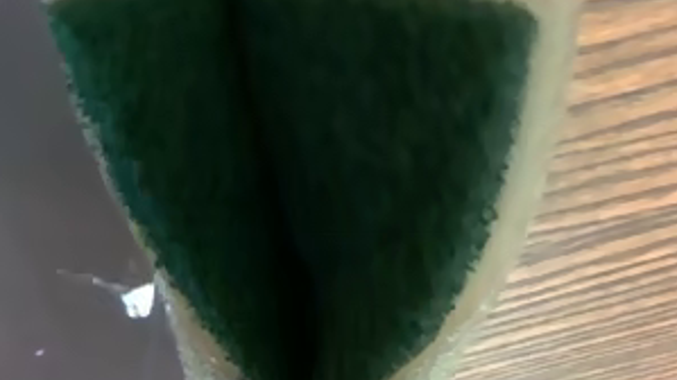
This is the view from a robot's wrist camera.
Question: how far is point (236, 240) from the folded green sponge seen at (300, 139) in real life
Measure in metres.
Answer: 0.014m

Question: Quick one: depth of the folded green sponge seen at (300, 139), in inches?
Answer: 3.5in

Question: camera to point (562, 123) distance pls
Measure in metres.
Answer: 0.195m

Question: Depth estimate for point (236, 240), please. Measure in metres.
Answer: 0.086m

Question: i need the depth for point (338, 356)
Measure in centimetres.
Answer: 8.4cm

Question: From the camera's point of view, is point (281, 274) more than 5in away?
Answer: no

